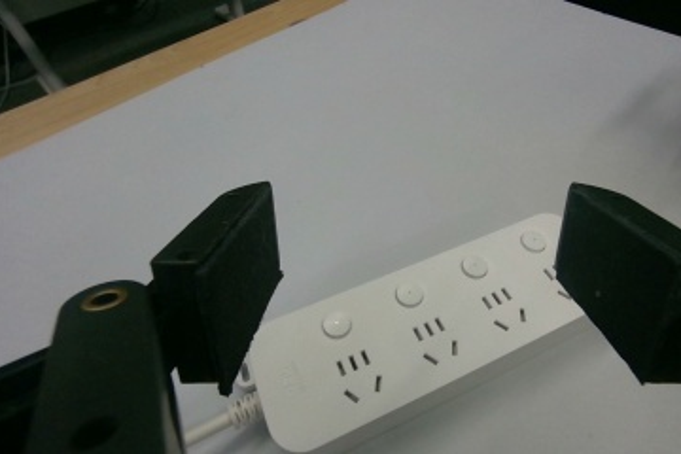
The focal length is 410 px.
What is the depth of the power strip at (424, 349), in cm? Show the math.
True size ≈ 7.1 cm
Edges: (394, 272), (444, 399)
Size in pixels = √((444 − 394)² + (399 − 272)²) = 136 px
Distance = focal length × true size / size in pixels = 410 × 7.1 / 136 = 21.4 cm
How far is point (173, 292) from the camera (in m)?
0.073
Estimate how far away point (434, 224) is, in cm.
29.6
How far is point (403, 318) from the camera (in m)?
0.217
